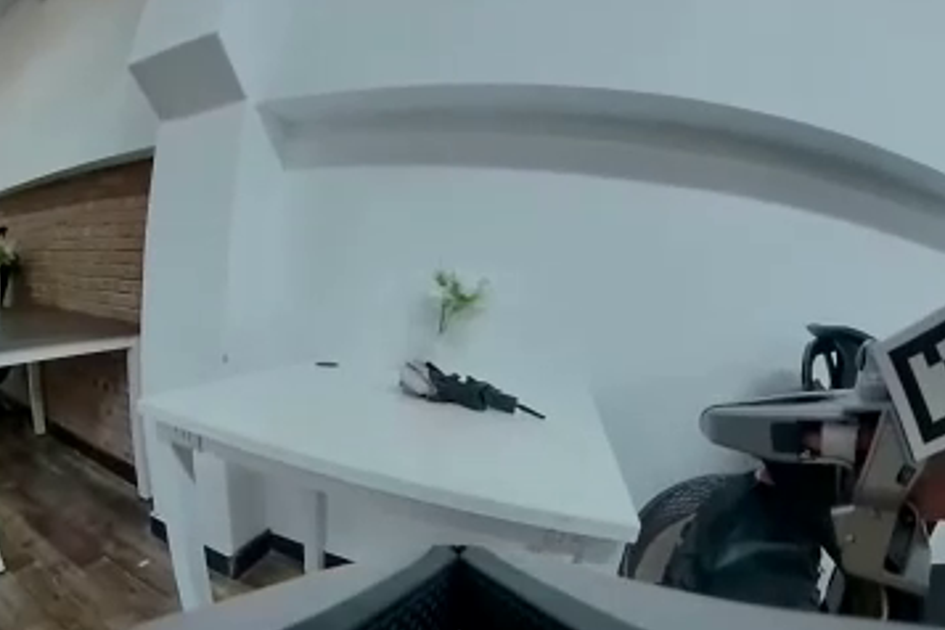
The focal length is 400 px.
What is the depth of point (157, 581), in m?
1.04
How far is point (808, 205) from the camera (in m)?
0.80
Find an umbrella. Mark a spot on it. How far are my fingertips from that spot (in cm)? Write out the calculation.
Where the fingertips would meet: at (480, 533), depth ≈ 11.0 cm
Umbrella: at (464, 390), depth ≈ 81.8 cm
Forward = object depth − fingertip depth = 81.8 − 11.0 = 70.8 cm
Right of the fingertips ≈ 1.6 cm
Down from the fingertips ≈ 2.9 cm
Distance = √(forward² + right² + down²) = √(70.8² + 1.6² + 2.9²) = 70.9 cm
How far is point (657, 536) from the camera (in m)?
0.77
